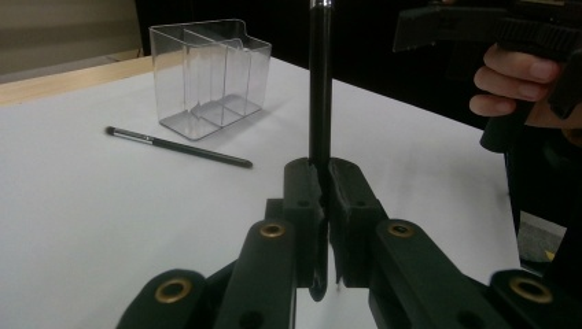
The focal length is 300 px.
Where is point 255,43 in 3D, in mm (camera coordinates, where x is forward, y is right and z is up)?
(365, -44, 150)

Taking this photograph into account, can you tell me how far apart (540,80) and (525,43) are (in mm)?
26

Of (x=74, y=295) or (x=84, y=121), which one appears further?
(x=84, y=121)

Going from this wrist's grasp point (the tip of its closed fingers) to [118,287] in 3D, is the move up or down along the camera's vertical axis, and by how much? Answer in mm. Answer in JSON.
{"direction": "down", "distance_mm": 66}

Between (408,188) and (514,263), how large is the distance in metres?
0.111

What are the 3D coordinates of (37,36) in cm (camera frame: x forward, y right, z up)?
(119.6, -102.5, 52.1)

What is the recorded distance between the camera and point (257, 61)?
34.2 centimetres

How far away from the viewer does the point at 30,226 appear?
0.653 ft

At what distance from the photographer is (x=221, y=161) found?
294mm

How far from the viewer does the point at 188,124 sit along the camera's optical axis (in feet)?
1.006

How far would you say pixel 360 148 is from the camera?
36.7cm

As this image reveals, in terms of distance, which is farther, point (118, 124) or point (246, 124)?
point (246, 124)

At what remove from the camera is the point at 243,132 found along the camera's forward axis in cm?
34.7

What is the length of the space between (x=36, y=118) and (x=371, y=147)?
14.39 inches

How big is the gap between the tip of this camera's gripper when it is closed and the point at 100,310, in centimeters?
14.8

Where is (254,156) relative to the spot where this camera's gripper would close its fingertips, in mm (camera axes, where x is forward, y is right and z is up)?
(198, -48, 16)

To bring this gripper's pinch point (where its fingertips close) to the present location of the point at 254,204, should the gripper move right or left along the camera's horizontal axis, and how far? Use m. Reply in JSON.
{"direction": "left", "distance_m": 0.041}

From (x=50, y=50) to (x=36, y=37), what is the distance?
2.47 inches

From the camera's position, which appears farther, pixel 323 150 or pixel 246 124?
pixel 246 124

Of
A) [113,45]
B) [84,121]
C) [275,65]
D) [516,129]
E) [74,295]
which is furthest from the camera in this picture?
[113,45]

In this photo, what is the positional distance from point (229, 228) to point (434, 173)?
0.255 m

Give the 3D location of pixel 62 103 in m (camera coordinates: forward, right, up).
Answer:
(0.324, -0.251, 0.068)

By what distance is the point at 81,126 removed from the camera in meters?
0.298

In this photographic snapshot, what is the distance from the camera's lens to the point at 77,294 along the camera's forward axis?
0.171m

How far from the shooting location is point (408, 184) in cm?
32.6

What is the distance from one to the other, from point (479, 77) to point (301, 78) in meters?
0.337

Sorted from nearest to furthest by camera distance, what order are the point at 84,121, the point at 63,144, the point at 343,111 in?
the point at 63,144 → the point at 84,121 → the point at 343,111
